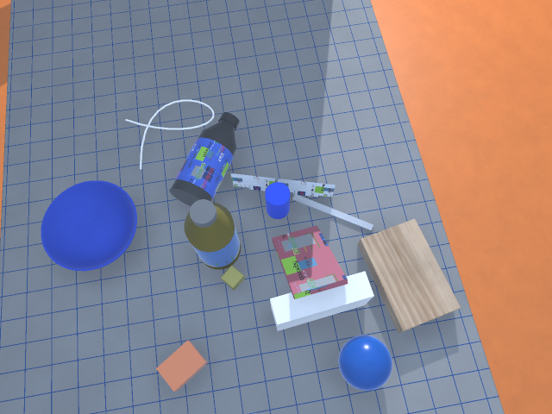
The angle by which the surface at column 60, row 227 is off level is 52 deg.
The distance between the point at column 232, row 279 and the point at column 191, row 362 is 12 centimeters.
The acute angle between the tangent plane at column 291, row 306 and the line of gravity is 90 deg.
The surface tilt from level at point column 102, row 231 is 0 deg.
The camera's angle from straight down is 21 deg.
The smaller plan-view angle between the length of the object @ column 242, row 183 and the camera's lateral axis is 7 deg.
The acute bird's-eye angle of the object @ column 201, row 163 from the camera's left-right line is 68 deg.
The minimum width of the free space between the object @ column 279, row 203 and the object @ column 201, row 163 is 7 centimeters.
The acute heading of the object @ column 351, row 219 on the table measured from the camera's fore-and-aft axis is 65 deg.
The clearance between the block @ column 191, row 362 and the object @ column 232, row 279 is 9 centimeters.
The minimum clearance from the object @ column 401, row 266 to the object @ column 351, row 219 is 1 centimeter.
